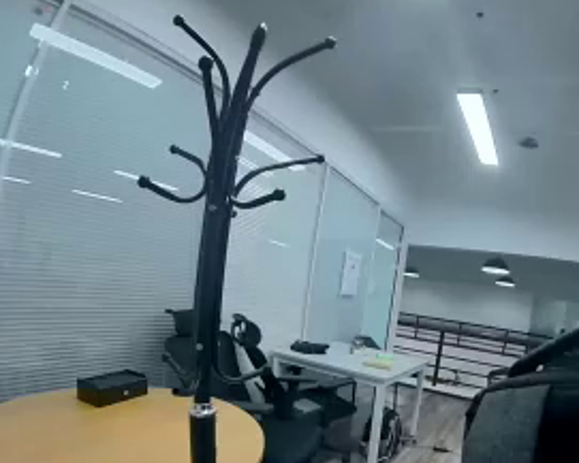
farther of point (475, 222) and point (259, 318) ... point (475, 222)
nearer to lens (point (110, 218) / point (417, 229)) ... point (110, 218)
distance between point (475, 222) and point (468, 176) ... 0.6 m
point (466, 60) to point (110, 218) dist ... 2.7 m
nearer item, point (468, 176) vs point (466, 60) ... point (466, 60)
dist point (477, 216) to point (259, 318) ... 2.9 m
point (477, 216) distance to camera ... 3.6 m
